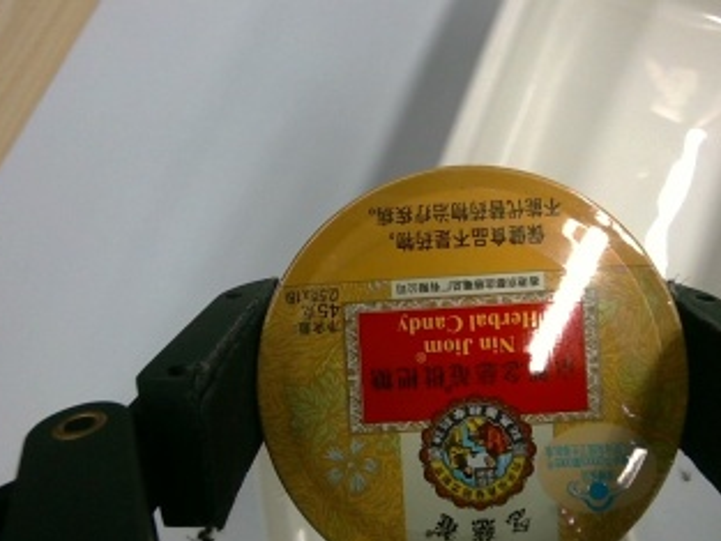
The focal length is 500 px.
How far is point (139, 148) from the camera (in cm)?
29.9
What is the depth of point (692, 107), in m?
0.292
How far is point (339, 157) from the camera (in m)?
0.294
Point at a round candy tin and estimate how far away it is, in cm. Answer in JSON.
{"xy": [473, 374], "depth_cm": 7.9}
